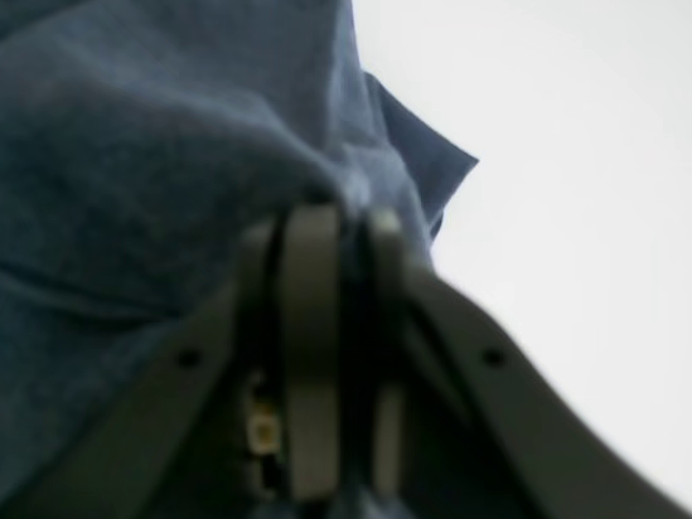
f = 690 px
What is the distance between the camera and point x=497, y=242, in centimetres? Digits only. 27.6
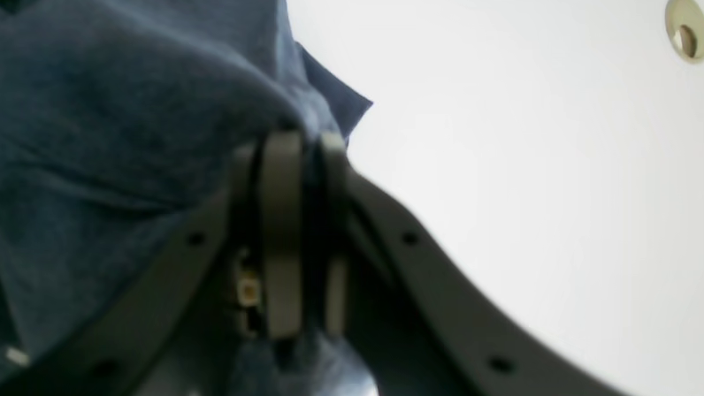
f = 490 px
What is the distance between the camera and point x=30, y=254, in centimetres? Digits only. 11.7
